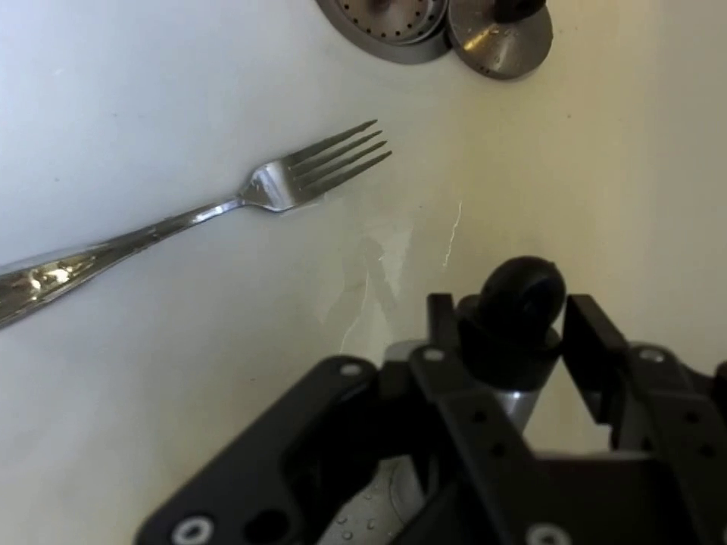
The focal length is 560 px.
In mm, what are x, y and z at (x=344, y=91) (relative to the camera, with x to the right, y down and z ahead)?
(-11, -105, 324)

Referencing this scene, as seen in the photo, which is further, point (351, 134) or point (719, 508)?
point (351, 134)

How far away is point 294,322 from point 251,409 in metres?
0.049

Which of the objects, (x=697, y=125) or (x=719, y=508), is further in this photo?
(x=697, y=125)

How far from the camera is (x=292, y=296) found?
0.977 feet

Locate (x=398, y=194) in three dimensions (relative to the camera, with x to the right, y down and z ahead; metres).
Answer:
(0.021, -0.046, 0.327)

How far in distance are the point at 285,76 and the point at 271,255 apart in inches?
3.99

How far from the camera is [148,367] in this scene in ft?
0.886

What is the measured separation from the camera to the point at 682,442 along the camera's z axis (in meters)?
0.087

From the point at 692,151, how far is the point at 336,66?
286 millimetres

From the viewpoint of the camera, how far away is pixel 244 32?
0.308m

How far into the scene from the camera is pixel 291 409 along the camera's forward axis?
0.349 feet

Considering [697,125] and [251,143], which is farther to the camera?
[697,125]

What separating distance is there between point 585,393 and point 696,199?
342 mm

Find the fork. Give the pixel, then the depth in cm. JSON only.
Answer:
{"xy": [171, 227], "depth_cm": 27.9}

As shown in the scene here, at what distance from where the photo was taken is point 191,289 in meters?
0.281

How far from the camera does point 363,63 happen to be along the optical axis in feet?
1.085

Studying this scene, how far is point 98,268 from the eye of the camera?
26.6 centimetres
